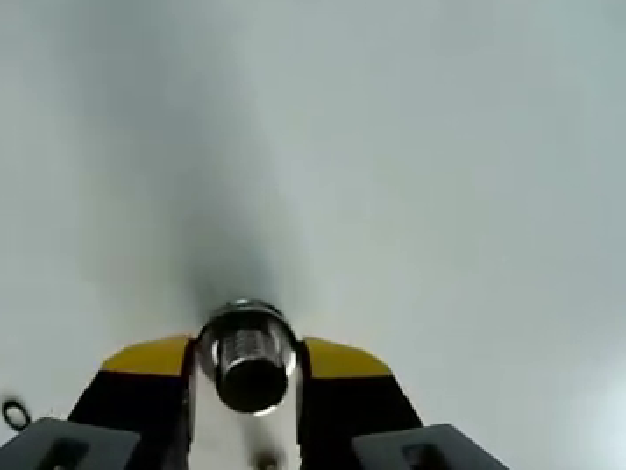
**Question:** does point (228, 418) exceed 7.7 centimetres in distance from the camera
[A] Yes
[B] No
**Answer:** [A] Yes

**Question:** From where the camera sits, does point (405, 93) lie nearer than point (181, 144)?
[A] No
[B] Yes
**Answer:** [A] No

**Question:** How far is point (344, 332) from me, looking through this camera?
[A] 8.2 centimetres
[B] 16.2 centimetres
**Answer:** [B] 16.2 centimetres

**Question:** Would point (267, 113) be more than 10 centimetres from the camera in this shot?
[A] Yes
[B] No
**Answer:** [A] Yes

